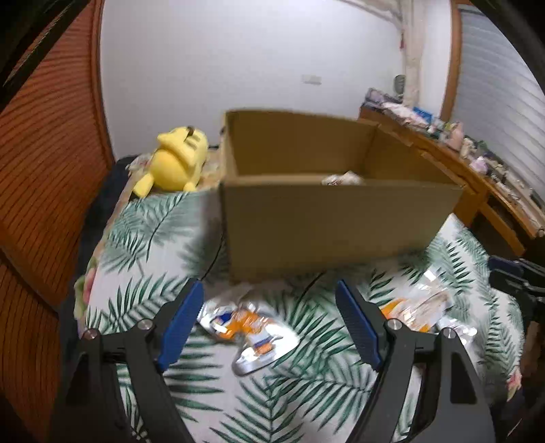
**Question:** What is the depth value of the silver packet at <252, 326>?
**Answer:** Its depth is about 0.167 m.

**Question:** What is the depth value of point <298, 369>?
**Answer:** Its depth is about 0.150 m.

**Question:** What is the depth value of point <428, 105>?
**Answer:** Its depth is about 1.315 m.

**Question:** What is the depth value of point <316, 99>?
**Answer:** Its depth is about 1.737 m.

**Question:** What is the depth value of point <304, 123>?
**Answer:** Its depth is about 0.334 m.

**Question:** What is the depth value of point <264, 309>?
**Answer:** Its depth is about 0.195 m.

